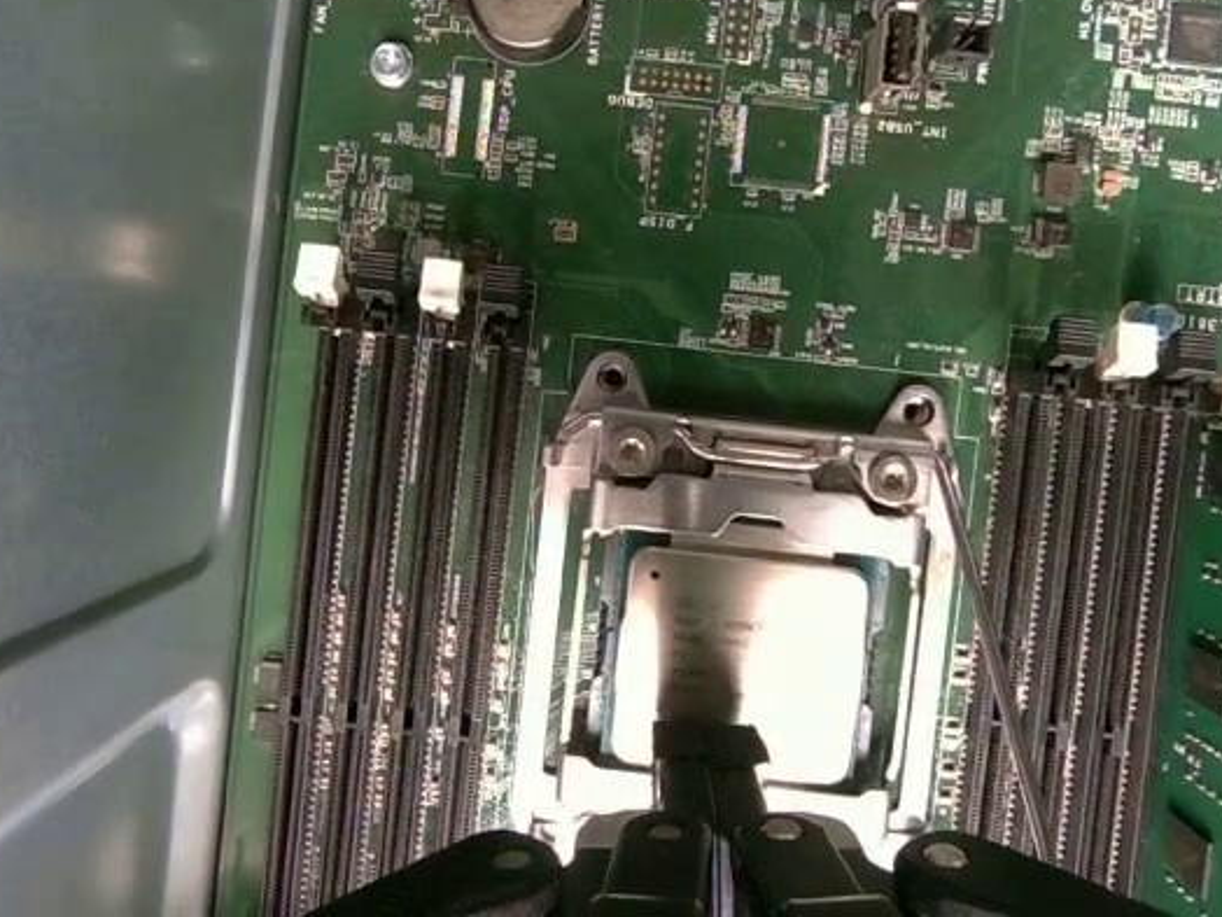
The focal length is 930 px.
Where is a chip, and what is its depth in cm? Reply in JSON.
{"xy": [1199, 31], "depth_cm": 16.7}
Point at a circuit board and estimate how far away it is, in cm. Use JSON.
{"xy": [696, 192], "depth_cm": 16.8}
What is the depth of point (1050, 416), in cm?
16.4
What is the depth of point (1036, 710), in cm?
16.5
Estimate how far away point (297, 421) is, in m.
0.167
